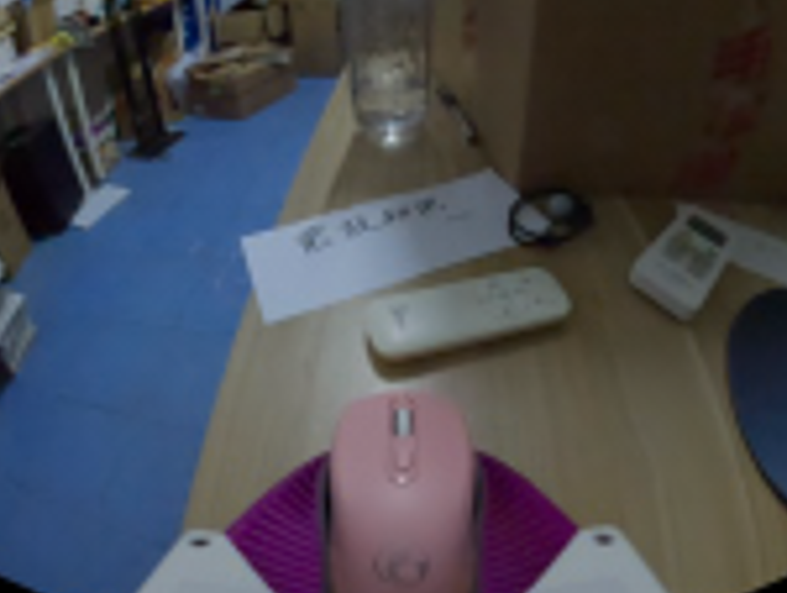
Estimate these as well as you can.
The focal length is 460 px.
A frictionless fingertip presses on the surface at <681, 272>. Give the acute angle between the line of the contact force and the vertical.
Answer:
1°
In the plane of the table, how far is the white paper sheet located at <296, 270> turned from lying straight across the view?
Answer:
25°
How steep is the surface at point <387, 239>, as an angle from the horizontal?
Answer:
1°
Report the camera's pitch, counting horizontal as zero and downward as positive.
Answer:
45°
